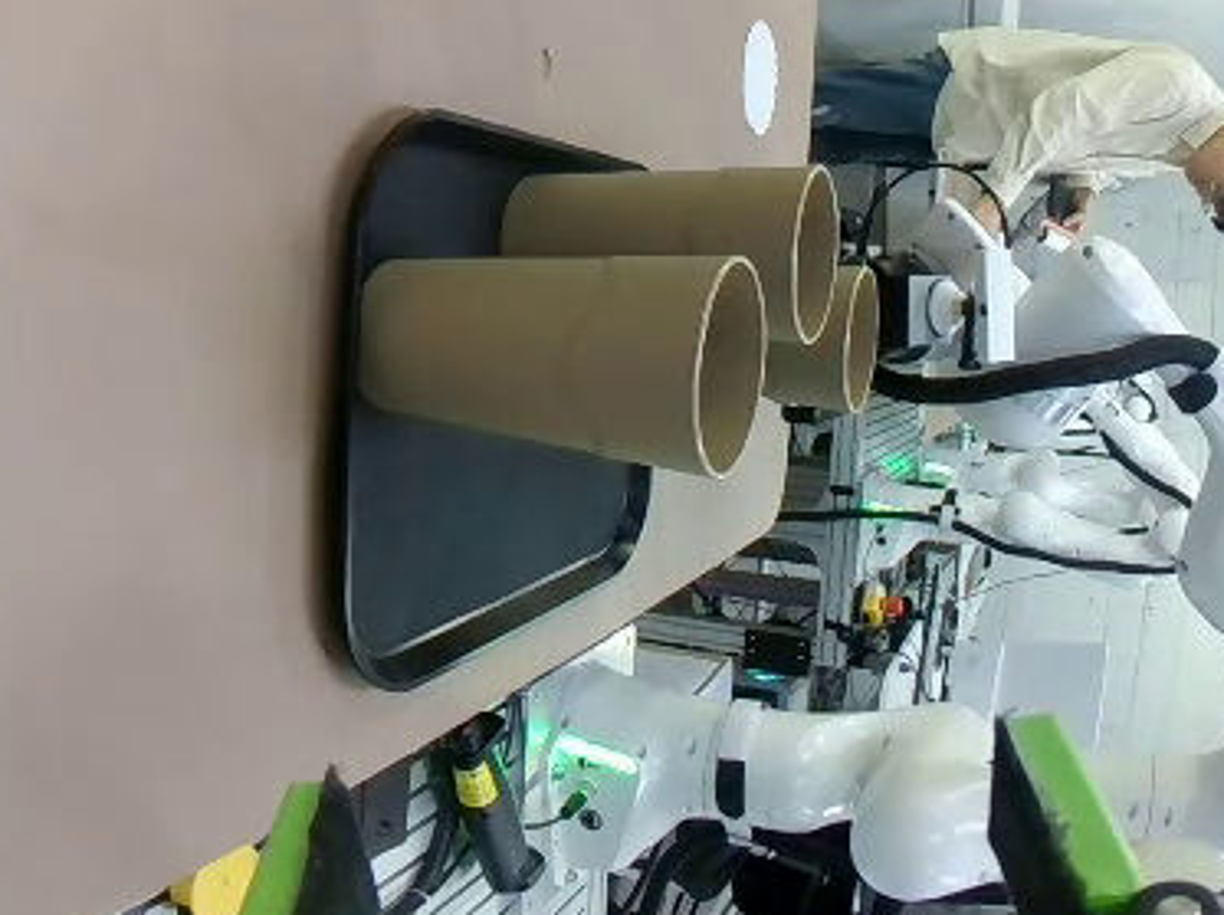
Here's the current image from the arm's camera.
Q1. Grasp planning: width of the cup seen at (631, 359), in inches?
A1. 3 in

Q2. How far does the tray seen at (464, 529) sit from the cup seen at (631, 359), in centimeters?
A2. 21 cm

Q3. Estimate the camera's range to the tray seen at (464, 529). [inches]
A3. 23 in

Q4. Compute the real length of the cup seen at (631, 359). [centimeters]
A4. 17 cm

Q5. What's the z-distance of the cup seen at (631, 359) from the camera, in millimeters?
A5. 426 mm

